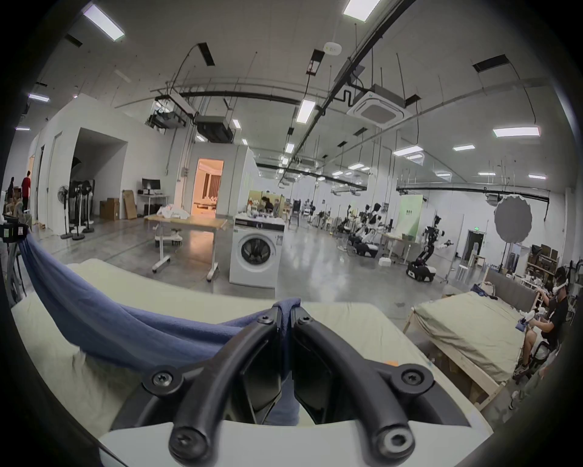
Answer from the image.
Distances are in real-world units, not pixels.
Input: How far is the point at column 220, row 244 from the point at column 373, row 180? No need to be exact. Reply in plain English.
Output: About 624 cm apart.
Input: Can you tell me whether the point at column 329, row 108 or the point at column 220, row 244 is closer to the camera? Reply in plain English.
Output: It looks like the point at column 220, row 244 is nearer.
Input: Find the depth of the point at column 158, row 131. No need to be exact. Reply in plain English.
Output: That's 431 cm.
Input: Pick the farther one: the point at column 373, row 180 or the point at column 263, row 179. Reply in plain English.
Output: It's the point at column 263, row 179.
Input: Where along the depth axis is the point at column 214, row 278, counting from the camera? No need to be exact. Reply in plain English.
Output: Maybe 202 cm.
